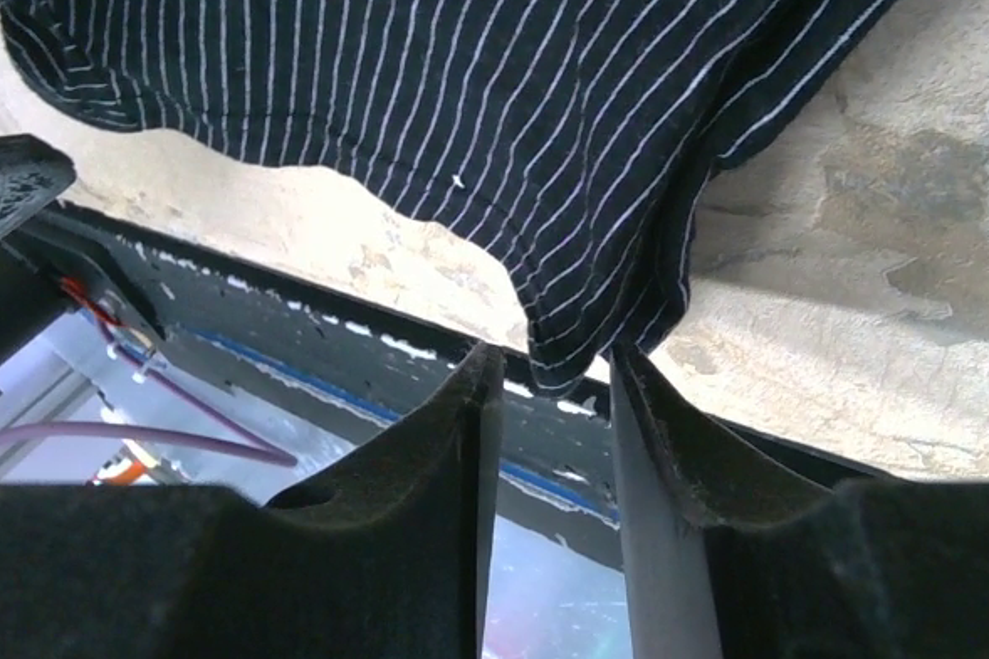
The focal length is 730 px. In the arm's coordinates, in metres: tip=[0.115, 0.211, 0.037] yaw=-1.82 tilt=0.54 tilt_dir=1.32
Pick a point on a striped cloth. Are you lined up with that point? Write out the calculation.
Striped cloth: pixel (518, 39)
Spot straight below the gripper: (575, 331)
Offset right in the image ≈ -0.021 m
Offset up in the image ≈ 0.054 m
Image right, in the arm's axes = (cos(yaw), sin(yaw)) = (cos(-1.82), sin(-1.82)) = (-0.247, -0.969)
Image up, in the arm's axes = (-sin(yaw), cos(yaw)) = (0.969, -0.247)
Move = offset right × image right + offset up × image up = -0.021 × (-0.247, -0.969) + 0.054 × (0.969, -0.247) = (0.058, 0.007) m
Target = tip + move = (0.115, 0.211) + (0.058, 0.007) = (0.173, 0.218) m
Length of the move = √(0.058² + 0.007²) = 0.058 m
Lined up (within 0.02 m)? 0.058 ≥ 0.02, so no
